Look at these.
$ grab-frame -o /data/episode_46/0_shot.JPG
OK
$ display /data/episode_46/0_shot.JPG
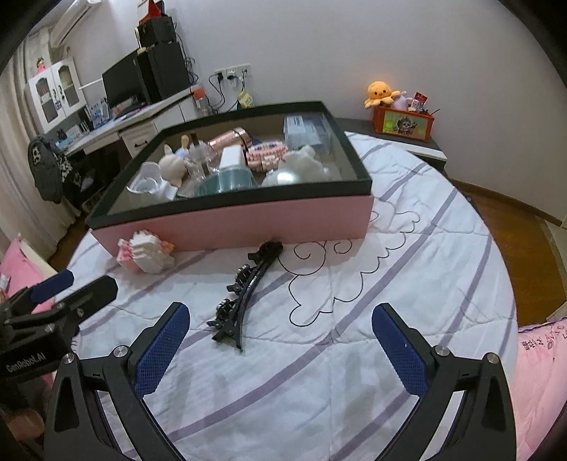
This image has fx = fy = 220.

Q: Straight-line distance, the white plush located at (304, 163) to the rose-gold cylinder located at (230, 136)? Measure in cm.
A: About 12.6 cm
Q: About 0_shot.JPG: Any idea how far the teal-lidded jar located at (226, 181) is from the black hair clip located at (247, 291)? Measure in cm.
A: About 8.9 cm
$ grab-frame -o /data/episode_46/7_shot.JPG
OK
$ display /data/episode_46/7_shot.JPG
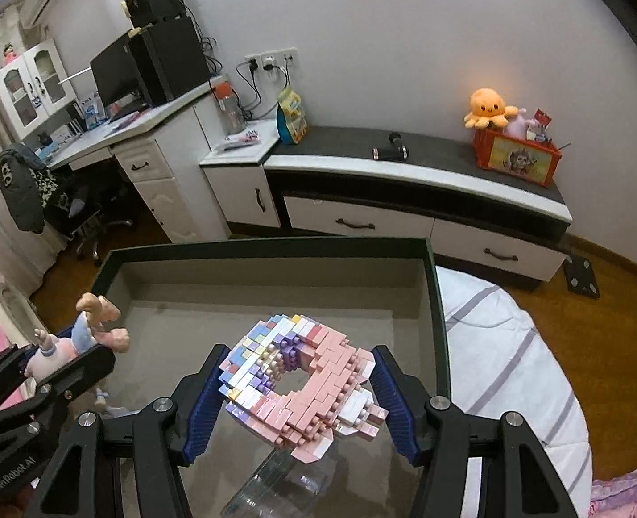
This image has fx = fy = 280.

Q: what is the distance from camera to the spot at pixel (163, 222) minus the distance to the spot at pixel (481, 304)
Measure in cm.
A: About 100.8 cm
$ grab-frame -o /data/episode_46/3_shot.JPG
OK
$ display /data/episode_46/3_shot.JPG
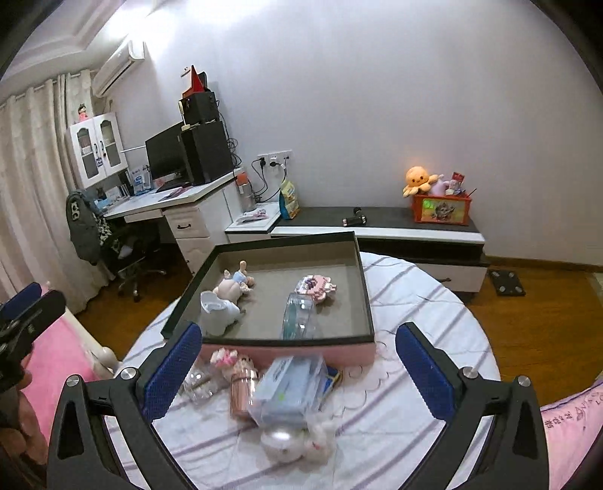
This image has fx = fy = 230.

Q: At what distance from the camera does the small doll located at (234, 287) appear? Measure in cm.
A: About 37.0 cm
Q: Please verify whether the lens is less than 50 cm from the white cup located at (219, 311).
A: Yes
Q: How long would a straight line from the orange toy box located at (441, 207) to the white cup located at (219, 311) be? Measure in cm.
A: About 119.0 cm
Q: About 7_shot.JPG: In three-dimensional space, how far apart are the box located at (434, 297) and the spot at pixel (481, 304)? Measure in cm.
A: About 8.0 cm
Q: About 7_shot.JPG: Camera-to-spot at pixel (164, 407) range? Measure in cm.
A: About 6.4 cm
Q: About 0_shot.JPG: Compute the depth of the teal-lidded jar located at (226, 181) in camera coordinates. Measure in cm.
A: About 17.0 cm
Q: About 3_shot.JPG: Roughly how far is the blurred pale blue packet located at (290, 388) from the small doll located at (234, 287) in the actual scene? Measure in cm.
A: About 22.1 cm
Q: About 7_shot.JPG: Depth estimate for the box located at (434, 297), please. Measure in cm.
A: About 15.2 cm
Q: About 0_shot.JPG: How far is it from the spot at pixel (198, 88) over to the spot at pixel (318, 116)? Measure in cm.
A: About 126.3 cm
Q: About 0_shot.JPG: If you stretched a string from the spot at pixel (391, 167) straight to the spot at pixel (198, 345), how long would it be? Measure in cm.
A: About 28.4 cm
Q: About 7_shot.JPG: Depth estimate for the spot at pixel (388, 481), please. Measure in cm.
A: About 12.4 cm
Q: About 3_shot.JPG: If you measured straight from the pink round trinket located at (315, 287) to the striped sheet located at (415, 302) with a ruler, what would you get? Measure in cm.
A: About 15.6 cm
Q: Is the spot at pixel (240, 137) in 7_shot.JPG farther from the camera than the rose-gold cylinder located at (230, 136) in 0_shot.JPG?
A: Yes
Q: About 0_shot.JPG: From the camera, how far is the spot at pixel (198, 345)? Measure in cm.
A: About 13.9 cm
